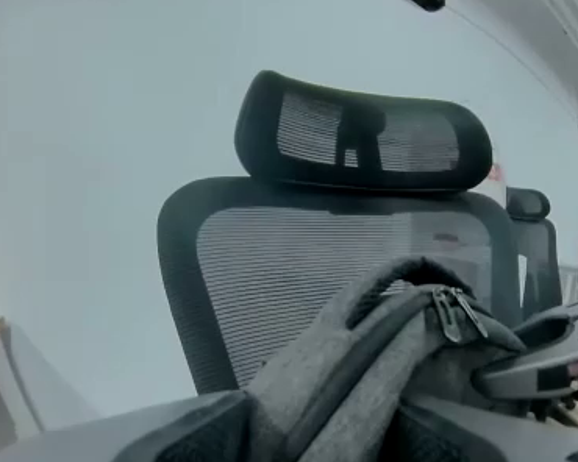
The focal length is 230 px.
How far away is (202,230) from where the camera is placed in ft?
0.82

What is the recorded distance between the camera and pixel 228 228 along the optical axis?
257 millimetres

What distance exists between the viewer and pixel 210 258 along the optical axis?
9.69 inches

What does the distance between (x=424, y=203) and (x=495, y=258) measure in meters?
0.15

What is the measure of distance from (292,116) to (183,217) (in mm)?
163

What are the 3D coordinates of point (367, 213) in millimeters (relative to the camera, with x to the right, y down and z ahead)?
(98, -24, 288)

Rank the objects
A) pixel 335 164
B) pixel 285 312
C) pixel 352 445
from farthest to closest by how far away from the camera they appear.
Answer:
pixel 335 164
pixel 285 312
pixel 352 445

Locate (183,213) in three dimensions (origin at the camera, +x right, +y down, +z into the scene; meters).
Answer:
(-0.111, -0.021, 0.245)

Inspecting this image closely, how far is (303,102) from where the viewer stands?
27.9cm

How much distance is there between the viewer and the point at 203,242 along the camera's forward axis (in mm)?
249

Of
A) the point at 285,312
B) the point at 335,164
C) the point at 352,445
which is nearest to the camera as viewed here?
the point at 352,445

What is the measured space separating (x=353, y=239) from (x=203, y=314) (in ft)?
0.62

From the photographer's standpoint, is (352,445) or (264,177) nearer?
(352,445)

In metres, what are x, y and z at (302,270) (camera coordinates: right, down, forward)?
(0.015, 0.045, 0.263)

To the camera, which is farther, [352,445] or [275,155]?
[275,155]

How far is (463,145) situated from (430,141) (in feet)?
0.15

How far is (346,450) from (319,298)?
198 mm

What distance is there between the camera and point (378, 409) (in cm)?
5.9

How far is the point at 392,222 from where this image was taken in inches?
11.37

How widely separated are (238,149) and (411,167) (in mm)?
218

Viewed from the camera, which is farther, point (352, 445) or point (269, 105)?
point (269, 105)

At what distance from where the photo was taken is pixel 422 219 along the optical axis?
293 millimetres

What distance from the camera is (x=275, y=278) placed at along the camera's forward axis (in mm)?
255
